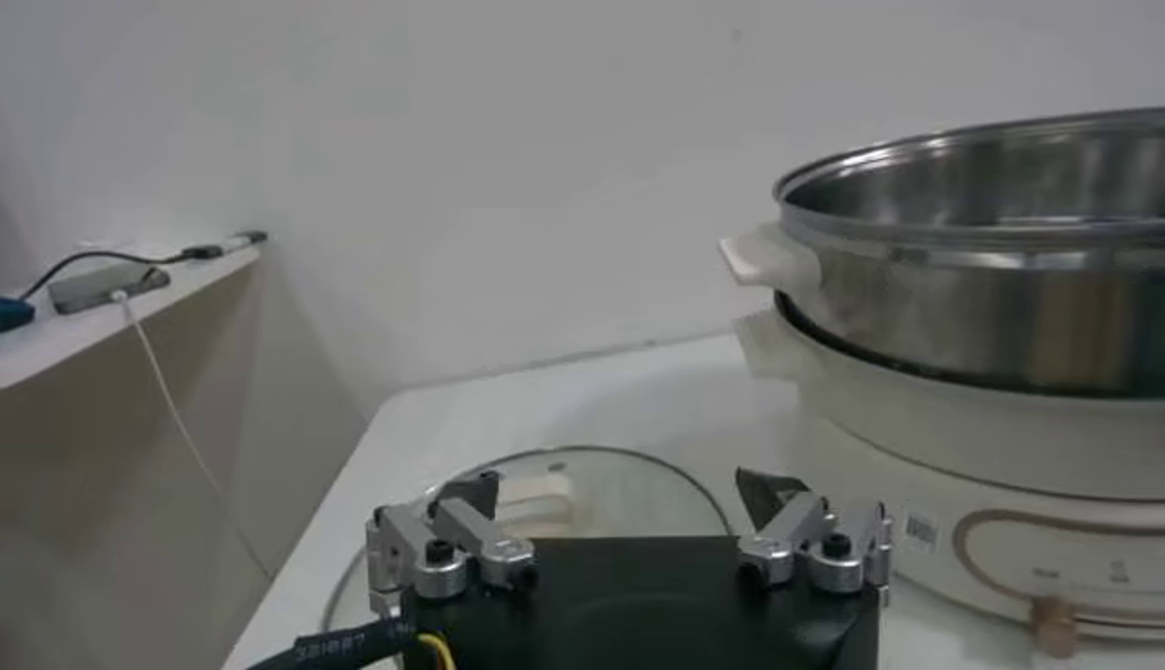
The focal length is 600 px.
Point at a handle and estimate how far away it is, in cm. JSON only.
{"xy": [770, 259], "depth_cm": 33.7}
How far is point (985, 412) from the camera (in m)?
0.272
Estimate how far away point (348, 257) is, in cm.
69.4
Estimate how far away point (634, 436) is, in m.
0.558
